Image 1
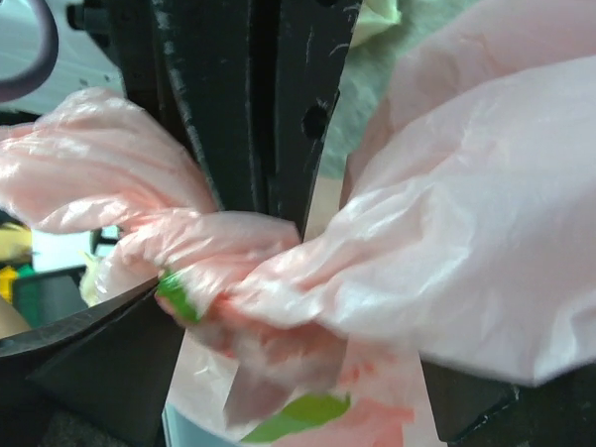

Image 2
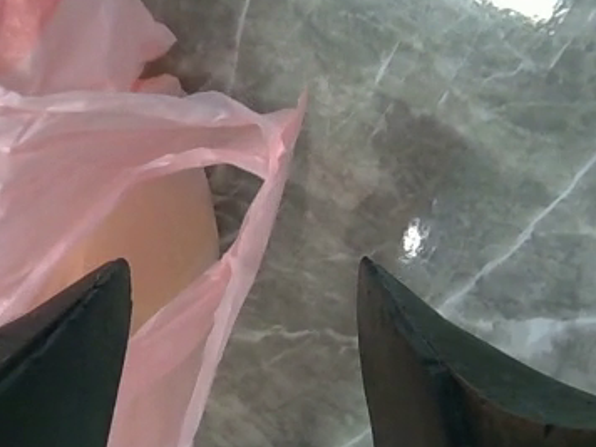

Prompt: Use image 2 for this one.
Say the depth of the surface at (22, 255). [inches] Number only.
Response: 7.1

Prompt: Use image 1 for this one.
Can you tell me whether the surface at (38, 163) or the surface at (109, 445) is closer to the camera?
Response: surface at (109, 445)

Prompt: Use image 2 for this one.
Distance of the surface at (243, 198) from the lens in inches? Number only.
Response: 11.1

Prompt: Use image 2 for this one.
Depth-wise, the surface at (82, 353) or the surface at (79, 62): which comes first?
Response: surface at (82, 353)

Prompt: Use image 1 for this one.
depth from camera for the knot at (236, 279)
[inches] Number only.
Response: 4.1

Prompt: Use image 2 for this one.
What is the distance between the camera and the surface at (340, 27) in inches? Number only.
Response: 9.5

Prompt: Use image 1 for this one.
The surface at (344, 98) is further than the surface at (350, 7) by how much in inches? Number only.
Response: 11.4

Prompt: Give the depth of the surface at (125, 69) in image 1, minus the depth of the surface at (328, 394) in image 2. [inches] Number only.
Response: -6.6

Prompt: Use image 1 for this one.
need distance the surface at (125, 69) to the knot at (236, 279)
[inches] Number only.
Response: 2.6

